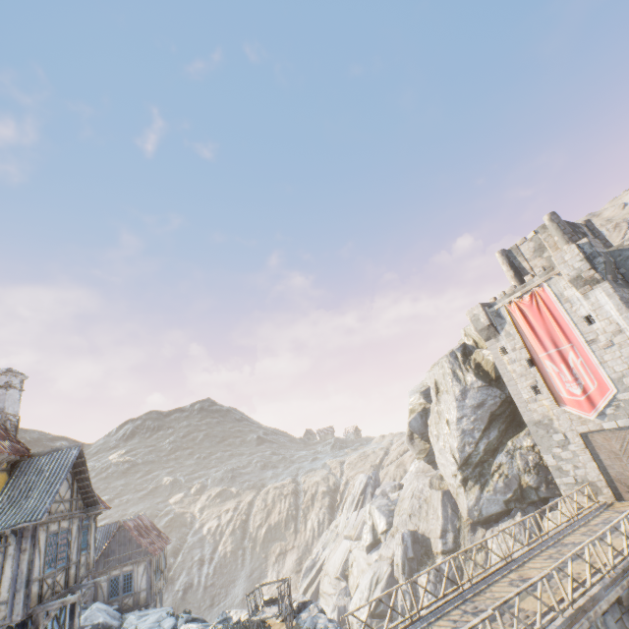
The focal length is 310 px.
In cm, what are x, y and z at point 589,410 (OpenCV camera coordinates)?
(1718, 599, 1967)

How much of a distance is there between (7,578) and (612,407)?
30.4m

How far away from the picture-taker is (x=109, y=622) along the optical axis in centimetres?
1956

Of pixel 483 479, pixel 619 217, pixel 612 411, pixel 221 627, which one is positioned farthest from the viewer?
pixel 619 217

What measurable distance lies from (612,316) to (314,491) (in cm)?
5619

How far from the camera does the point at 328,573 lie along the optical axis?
38406 millimetres

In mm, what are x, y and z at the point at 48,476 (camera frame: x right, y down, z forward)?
(-11907, 7241, 14086)

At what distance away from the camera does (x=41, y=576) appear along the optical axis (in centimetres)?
1252

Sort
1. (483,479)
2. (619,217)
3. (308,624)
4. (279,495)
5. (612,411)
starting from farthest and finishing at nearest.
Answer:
(619,217)
(279,495)
(483,479)
(612,411)
(308,624)

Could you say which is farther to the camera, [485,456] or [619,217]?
[619,217]

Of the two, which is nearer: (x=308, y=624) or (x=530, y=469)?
(x=308, y=624)

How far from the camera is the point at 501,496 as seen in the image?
2511 centimetres

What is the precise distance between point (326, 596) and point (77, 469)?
34.7 meters

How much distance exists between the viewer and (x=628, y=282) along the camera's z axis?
66.6 feet

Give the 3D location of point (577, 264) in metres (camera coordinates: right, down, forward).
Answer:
(16.59, -3.13, 19.84)

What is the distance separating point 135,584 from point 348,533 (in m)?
26.3

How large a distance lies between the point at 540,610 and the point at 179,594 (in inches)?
1981

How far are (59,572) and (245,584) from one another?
39.5m

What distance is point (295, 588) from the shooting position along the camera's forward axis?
40.4 metres

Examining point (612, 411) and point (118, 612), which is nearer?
point (612, 411)

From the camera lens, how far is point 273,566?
45500 millimetres

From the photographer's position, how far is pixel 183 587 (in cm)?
4347

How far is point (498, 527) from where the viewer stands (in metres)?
25.0
